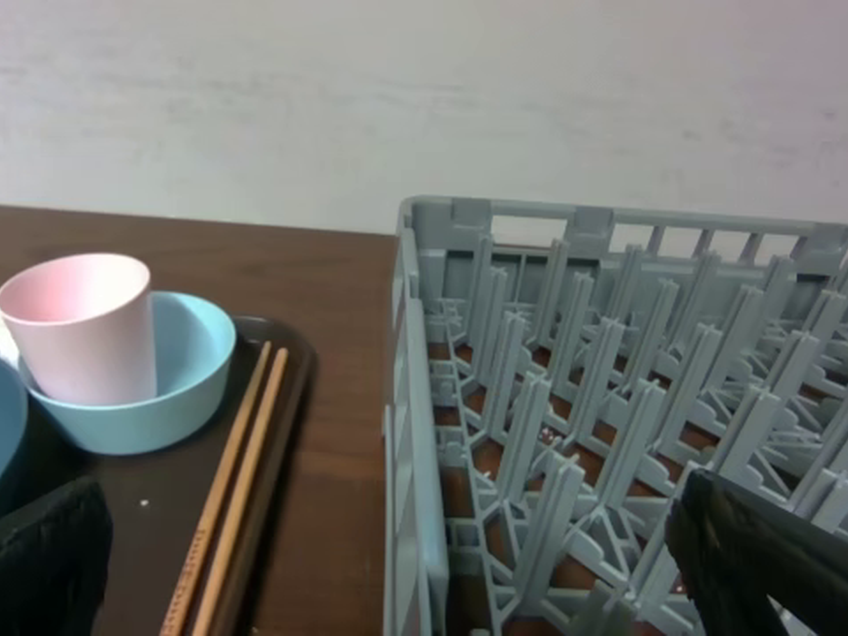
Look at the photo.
Distance the end effector must still advance to come level with the rack at (652, 424)?
A) 6.5 cm B) 9.9 cm C) 22.9 cm D) 15.1 cm
D) 15.1 cm
Give the horizontal offset in the image from the fingertips to the rack at (652, 424).
A) right 12.6 cm B) left 12.6 cm
A) right 12.6 cm
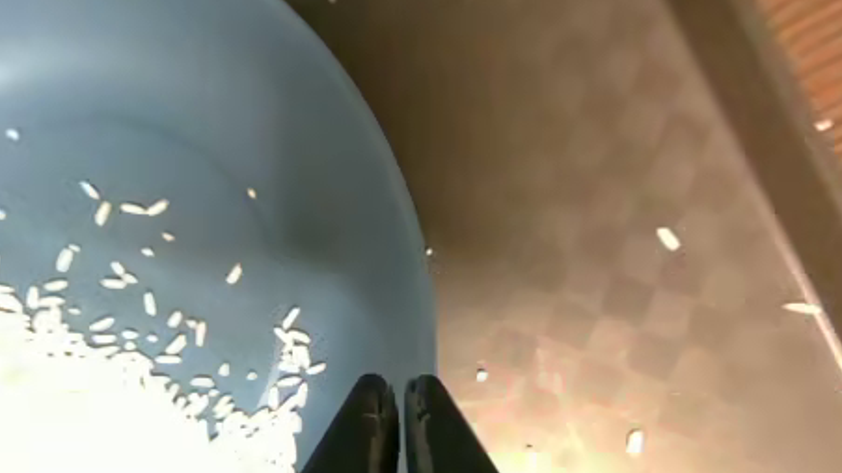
Distance the end effector must still advance to come level with the dark-blue bowl at (110, 101)?
A) 10.0 cm B) 19.1 cm
A) 10.0 cm
Give the horizontal offset in the image from the fingertips to the dark-blue bowl at (110, 101).
A) left 8.2 cm B) right 8.2 cm
A) left 8.2 cm
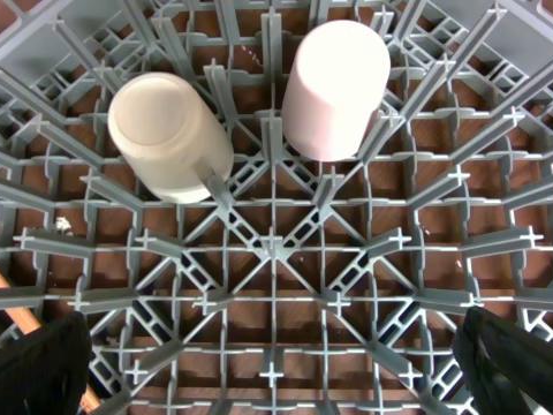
Distance the end effector must still advance to come level with the grey rack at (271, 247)?
A) 8.2 cm B) 17.6 cm C) 3.8 cm
B) 17.6 cm
Give the horizontal offset in the image from the fingertips to the pink cup at (334, 85).
A) right 3.9 cm B) left 3.9 cm
A) right 3.9 cm
